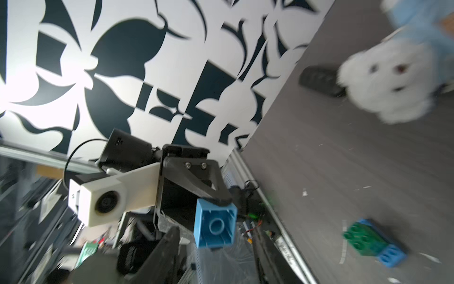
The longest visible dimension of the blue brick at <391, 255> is 3.3 centimetres.
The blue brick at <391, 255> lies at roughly 25.0 centimetres from the camera.
